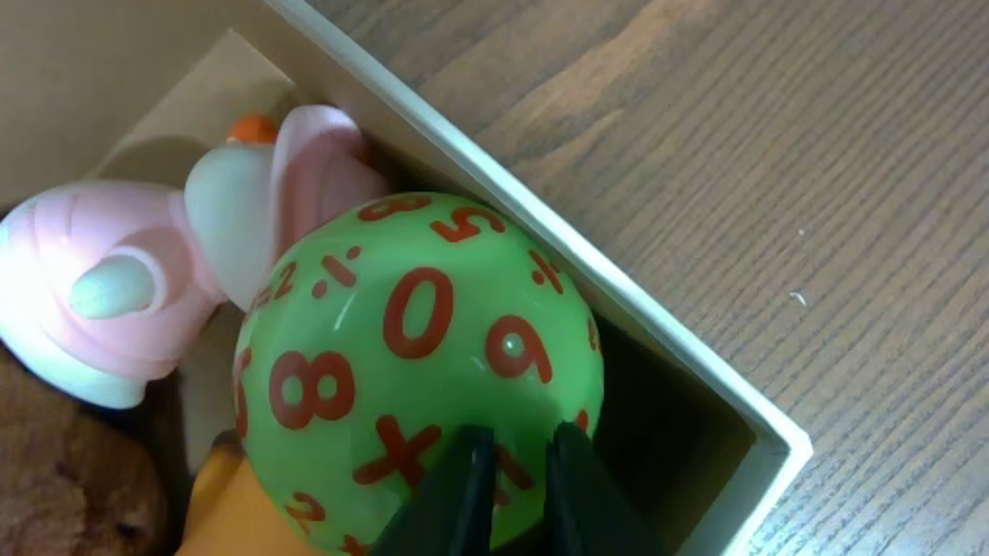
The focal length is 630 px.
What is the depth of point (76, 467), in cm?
13.7
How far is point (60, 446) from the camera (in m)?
0.136
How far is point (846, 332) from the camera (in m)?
0.185
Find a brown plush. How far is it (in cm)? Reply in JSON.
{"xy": [26, 502], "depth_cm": 12.3}
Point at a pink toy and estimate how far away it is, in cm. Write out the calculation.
Position in the image: (115, 260)
Edges: (90, 180), (194, 334)
Apparent span = √((194 − 90)² + (334 − 180)²) = 186 px
Real span ≈ 4.3 cm
Distance = focal length × real span / apparent span = 630 × 4.3 / 186 = 14.6 cm
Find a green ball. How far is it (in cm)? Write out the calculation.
Position in the image: (420, 334)
Edges: (235, 387), (600, 357)
Apparent span = √((600 − 235)² + (387 − 357)²) = 366 px
Real span ≈ 5.7 cm
Distance = focal length × real span / apparent span = 630 × 5.7 / 366 = 9.8 cm
